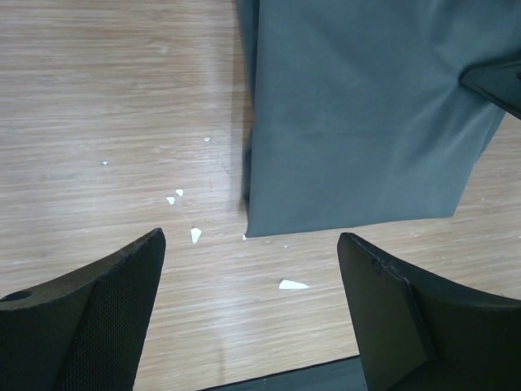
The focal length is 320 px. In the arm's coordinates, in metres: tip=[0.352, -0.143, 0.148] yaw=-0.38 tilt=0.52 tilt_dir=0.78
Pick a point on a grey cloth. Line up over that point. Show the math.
Grey cloth: at (369, 134)
Where the gripper would land: (219, 158)
Error right in the image ≈ 0.133 m
Error up in the image ≈ 0.017 m
Image right, in the arm's axes = (cos(yaw), sin(yaw)) = (cos(-0.38), sin(-0.38)) = (0.929, -0.371)
Image up, in the arm's axes = (-sin(yaw), cos(yaw)) = (0.371, 0.929)
Move = error right * image right + error up * image up = 0.133 * (0.929, -0.371) + 0.017 * (0.371, 0.929) = (0.130, -0.034) m
Target = tip + move = (0.352, -0.143) + (0.130, -0.034) = (0.482, -0.177) m
Distance to move = sqrt(0.130^2 + (-0.034)^2) = 0.134 m
Already lined up (within 0.02 m)? 0.134 >= 0.02, so no
